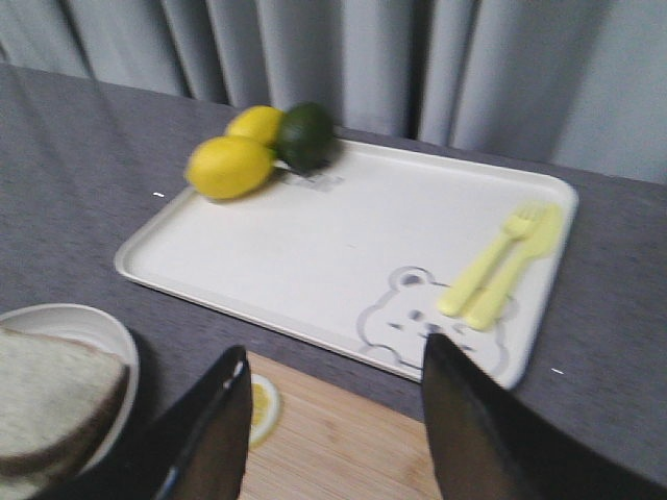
Question: The small bear drawing at (417, 318) — depth?
Answer: It's roughly 413 mm from the lens.

Question: Depth to pixel (207, 221), please.
Answer: Depth: 527 mm.

Question: is pixel (567, 443) closer than 30 mm to the camera
Answer: no

Question: Depth estimate for pixel (98, 370), please.
Answer: The camera is 356 mm from pixel (98, 370).

